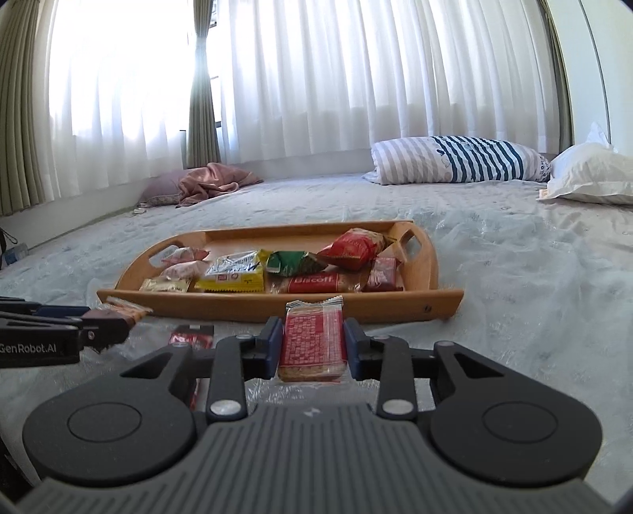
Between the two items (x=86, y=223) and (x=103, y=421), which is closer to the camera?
(x=103, y=421)

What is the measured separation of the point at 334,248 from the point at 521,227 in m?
0.312

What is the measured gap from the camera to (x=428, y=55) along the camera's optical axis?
4.325ft

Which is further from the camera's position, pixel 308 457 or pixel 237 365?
pixel 237 365

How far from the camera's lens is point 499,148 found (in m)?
1.152

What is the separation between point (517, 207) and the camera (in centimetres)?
62.6

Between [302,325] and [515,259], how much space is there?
302 mm

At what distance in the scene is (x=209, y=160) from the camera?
170.7 cm

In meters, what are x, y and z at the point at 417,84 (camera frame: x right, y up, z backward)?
(0.588, 0.958, -1.408)

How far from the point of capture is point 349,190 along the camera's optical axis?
105.3 cm

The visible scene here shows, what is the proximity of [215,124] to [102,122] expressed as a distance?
2.676ft

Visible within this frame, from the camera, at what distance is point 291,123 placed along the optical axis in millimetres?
1670

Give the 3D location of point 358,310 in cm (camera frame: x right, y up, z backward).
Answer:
(3.5, -4.6, -22.8)

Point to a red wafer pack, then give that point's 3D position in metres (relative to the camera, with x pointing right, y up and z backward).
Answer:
(313, 342), at (0.000, -0.039, -0.124)

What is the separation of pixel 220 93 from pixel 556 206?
1.891 m

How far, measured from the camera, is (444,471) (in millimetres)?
36

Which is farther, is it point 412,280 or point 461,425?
point 412,280

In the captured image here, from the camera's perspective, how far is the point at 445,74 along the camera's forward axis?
1.347 meters
